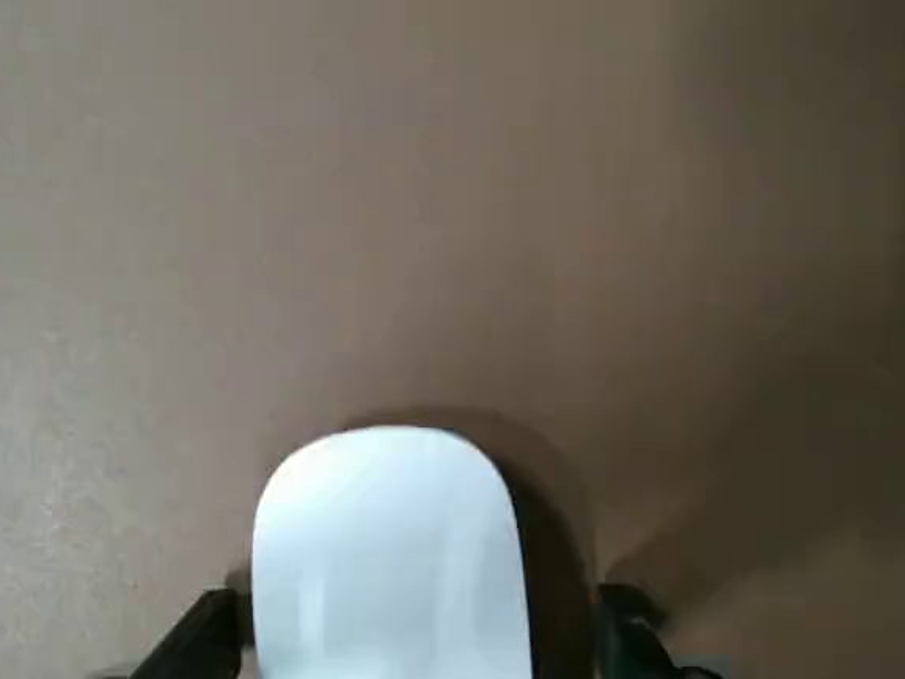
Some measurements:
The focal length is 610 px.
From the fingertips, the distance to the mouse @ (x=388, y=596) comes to 3.1 cm.
